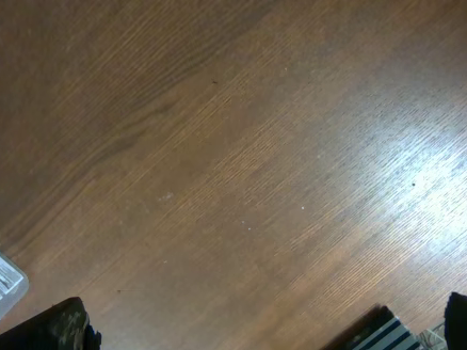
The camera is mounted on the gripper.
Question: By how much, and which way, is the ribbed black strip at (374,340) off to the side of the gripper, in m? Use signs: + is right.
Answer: 0.136

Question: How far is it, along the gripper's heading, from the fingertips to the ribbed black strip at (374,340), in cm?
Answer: 21.5

